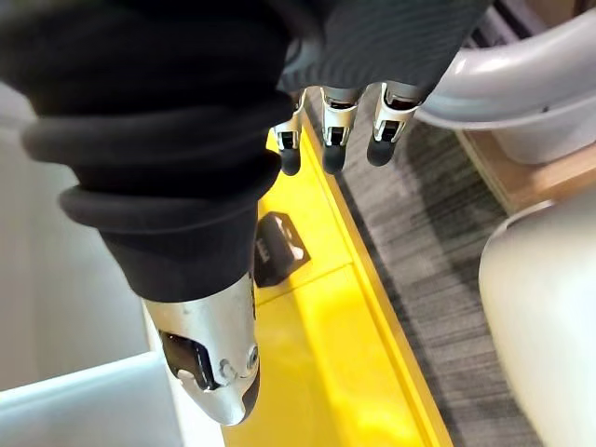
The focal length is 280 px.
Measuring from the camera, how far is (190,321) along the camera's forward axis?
6.7 centimetres

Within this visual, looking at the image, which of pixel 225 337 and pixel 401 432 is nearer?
pixel 225 337

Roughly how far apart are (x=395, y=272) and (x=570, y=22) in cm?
52.4

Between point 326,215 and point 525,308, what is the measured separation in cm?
35.9

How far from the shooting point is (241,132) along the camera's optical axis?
0.162 feet

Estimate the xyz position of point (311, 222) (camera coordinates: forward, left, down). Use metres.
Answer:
(0.482, -0.033, -0.022)

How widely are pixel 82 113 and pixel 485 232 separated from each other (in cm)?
61.5

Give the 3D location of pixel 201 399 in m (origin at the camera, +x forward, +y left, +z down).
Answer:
(0.081, 0.026, 0.047)

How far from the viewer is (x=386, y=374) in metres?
0.394

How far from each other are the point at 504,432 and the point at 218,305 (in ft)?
2.157

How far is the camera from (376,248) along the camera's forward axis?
2.107 feet

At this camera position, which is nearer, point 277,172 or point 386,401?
point 277,172

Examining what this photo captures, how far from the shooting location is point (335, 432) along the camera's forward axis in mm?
432

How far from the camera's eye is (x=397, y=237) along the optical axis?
61.6 cm

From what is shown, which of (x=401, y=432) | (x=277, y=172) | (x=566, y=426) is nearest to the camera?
(x=277, y=172)

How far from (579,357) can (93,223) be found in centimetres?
15.9

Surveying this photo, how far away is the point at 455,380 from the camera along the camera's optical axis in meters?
0.537

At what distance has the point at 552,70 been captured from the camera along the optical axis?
13.8 cm

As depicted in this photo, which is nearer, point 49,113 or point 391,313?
point 49,113

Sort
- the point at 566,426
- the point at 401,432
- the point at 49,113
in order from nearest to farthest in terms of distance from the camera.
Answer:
the point at 49,113, the point at 566,426, the point at 401,432

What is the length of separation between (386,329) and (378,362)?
4.7cm

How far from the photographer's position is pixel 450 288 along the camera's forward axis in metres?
0.550

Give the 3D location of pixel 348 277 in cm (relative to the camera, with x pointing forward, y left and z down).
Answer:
(44.0, -8.9, 6.6)
